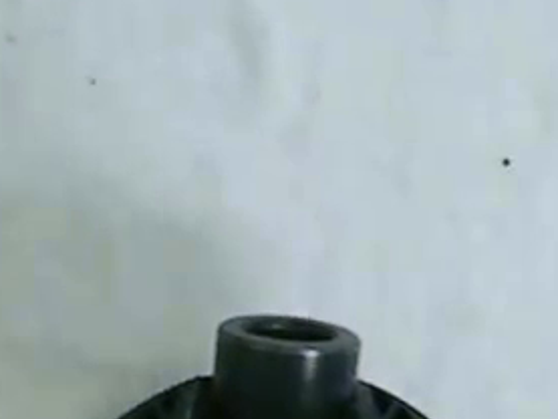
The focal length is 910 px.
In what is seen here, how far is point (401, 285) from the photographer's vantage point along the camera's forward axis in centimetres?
15.0

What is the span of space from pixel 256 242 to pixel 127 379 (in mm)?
31

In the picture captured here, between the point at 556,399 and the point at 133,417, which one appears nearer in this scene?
the point at 133,417

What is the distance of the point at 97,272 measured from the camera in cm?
14.7

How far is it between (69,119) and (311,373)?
60mm

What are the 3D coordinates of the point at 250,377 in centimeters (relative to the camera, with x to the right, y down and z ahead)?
(-0.4, 2.2, 11.6)

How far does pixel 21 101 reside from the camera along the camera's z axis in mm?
146

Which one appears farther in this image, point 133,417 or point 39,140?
point 39,140

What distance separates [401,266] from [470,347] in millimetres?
18

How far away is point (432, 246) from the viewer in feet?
0.49

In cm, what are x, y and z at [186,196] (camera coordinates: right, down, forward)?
(-1.5, -0.2, 14.8)

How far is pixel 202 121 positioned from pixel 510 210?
5.3cm

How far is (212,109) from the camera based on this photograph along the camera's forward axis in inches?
5.81

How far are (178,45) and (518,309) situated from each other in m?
0.07

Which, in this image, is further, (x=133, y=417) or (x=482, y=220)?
(x=482, y=220)

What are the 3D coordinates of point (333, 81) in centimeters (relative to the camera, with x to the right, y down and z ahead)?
(0.9, -2.0, 14.8)

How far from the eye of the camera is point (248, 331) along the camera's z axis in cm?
12.6

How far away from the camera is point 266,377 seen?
0.12 meters

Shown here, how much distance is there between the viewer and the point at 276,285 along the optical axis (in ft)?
0.49

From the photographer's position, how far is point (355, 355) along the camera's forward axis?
0.396 ft
